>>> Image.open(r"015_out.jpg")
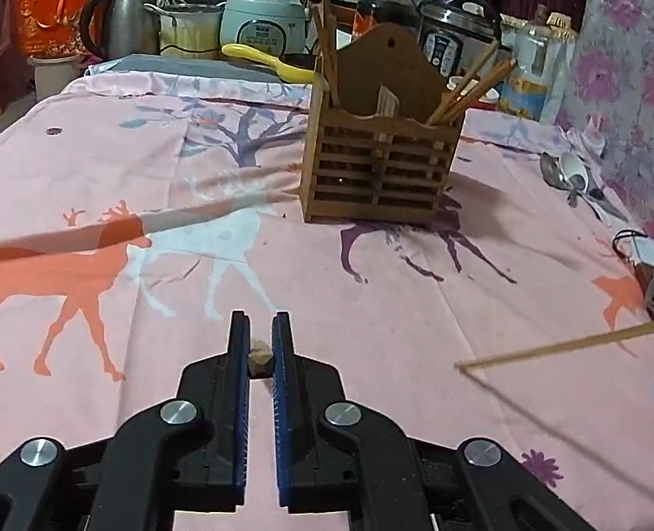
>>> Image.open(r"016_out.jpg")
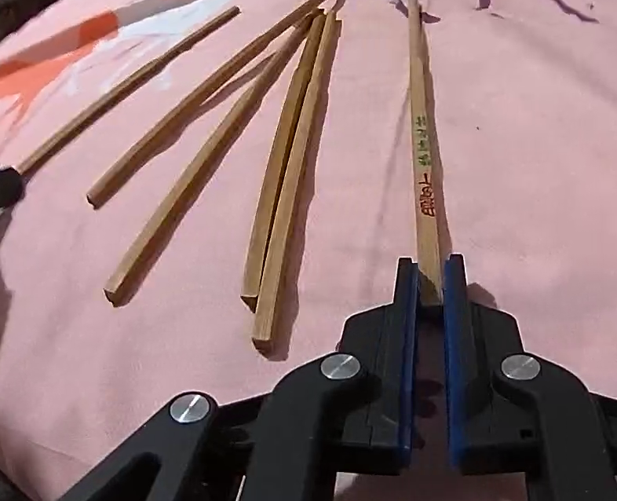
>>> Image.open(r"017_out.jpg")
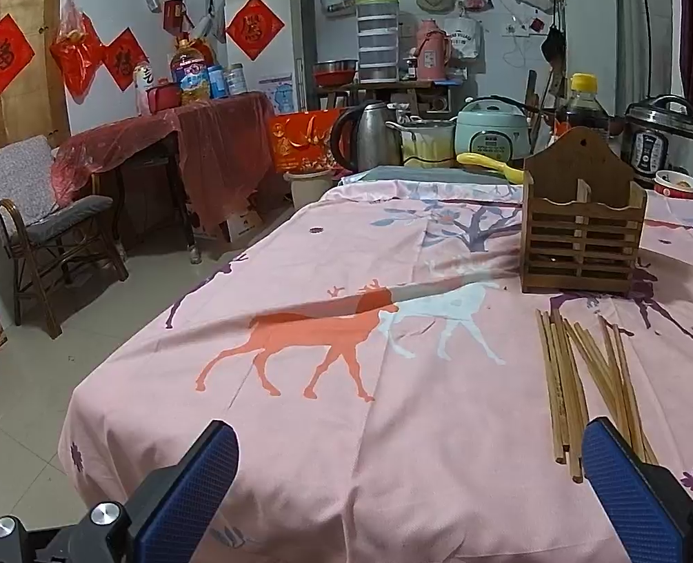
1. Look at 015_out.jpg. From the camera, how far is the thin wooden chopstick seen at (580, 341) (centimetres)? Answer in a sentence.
The camera's distance to the thin wooden chopstick seen at (580, 341) comes out to 36.8 cm.
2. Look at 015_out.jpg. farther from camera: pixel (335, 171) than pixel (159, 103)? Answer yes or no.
no
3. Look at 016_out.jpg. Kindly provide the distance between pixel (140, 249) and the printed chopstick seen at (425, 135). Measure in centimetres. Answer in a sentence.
The estimated distance from the printed chopstick seen at (425, 135) to pixel (140, 249) is 11.1 cm.
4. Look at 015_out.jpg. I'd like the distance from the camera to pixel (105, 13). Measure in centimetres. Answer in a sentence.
The camera is separated from pixel (105, 13) by 91.5 cm.
